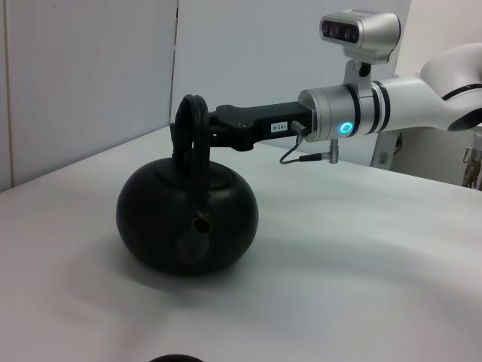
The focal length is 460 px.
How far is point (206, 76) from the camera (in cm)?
86.7
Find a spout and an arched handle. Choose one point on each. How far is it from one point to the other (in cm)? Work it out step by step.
Spout: at (193, 240), depth ≈ 37.9 cm
Arched handle: at (190, 130), depth ≈ 40.4 cm
Offset across the image ≈ 9.5 cm
Depth offset = 40.4 − 37.9 = 2.5 cm
Distance = √(offset across the image² + depth offset²) = √(9.5² + 2.5²) = 9.8 cm
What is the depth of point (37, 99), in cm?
55.9
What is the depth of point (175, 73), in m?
0.884
